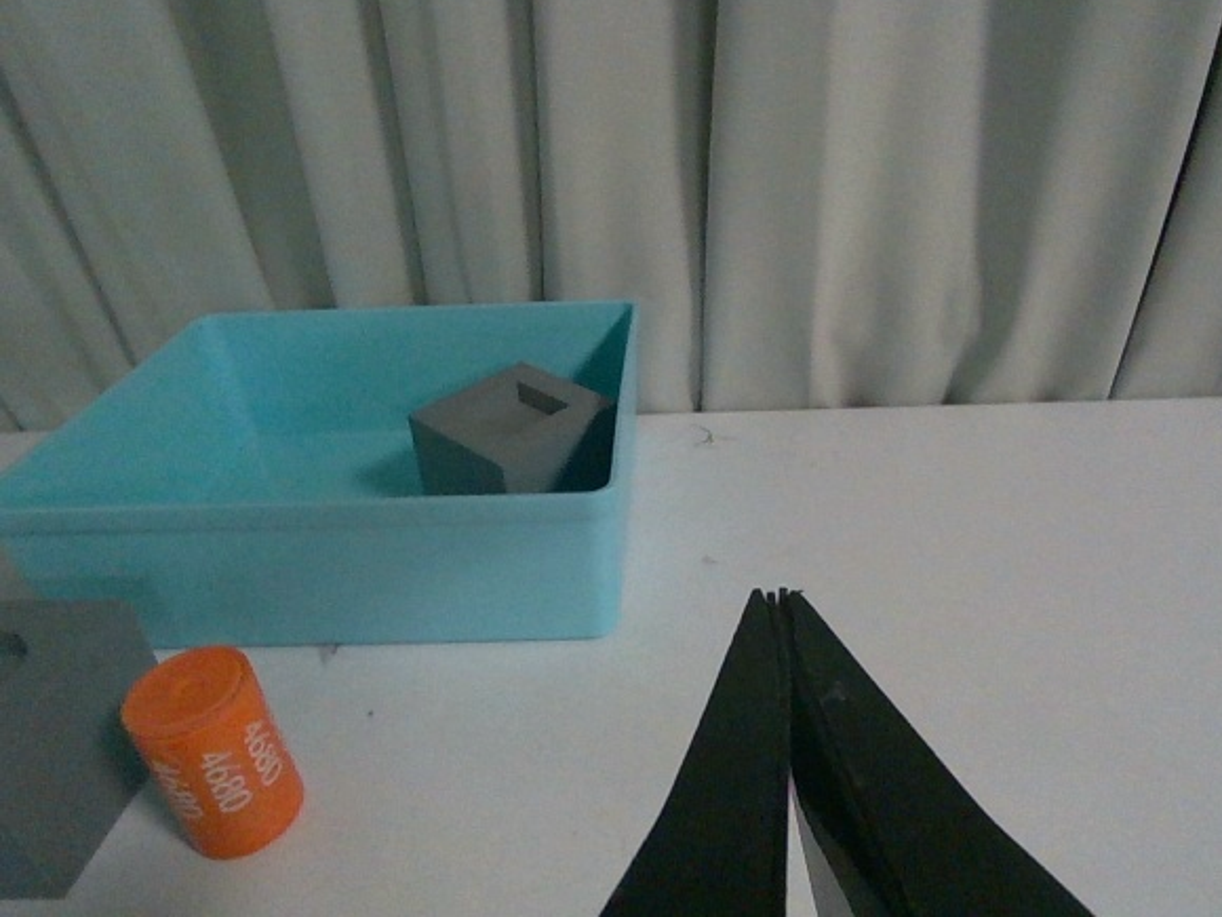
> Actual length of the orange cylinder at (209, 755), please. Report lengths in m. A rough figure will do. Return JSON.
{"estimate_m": 0.09}
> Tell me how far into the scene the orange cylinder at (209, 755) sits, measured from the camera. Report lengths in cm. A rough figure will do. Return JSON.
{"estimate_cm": 32}
